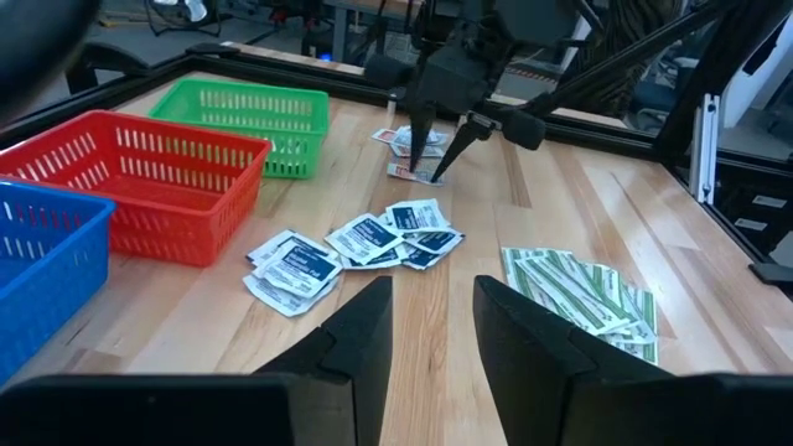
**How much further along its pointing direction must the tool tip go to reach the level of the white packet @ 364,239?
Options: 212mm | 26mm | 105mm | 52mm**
212mm

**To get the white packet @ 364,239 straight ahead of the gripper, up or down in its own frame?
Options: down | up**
down

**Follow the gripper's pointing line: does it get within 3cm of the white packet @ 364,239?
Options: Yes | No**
No

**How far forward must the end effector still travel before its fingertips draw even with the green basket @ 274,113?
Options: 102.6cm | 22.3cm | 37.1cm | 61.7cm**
37.1cm

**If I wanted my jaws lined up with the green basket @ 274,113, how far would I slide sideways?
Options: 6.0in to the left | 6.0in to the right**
6.0in to the left

